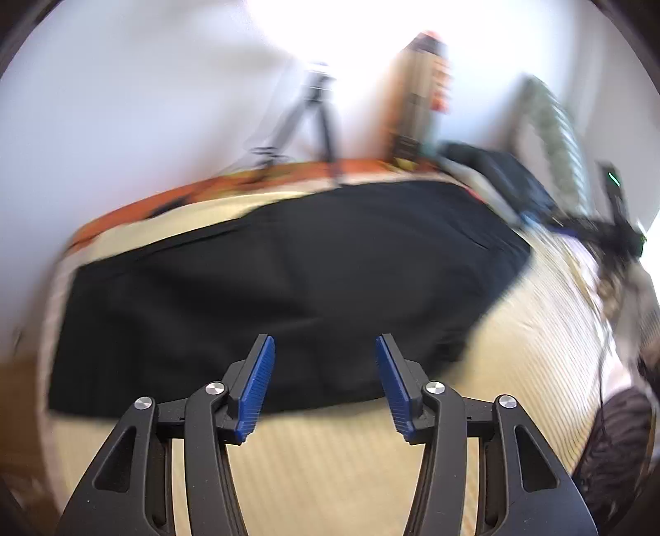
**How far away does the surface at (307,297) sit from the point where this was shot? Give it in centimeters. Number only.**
24.1

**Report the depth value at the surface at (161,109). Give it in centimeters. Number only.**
26.3

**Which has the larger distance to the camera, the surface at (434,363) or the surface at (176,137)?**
surface at (176,137)

